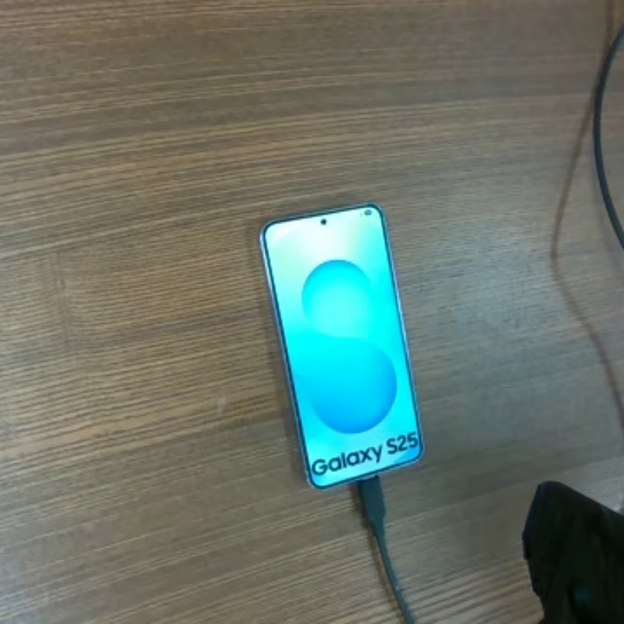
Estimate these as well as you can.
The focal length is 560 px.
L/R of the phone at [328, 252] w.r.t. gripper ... Right.
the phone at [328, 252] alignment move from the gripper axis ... 4 centimetres right, 3 centimetres down.
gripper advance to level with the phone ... 21 centimetres.
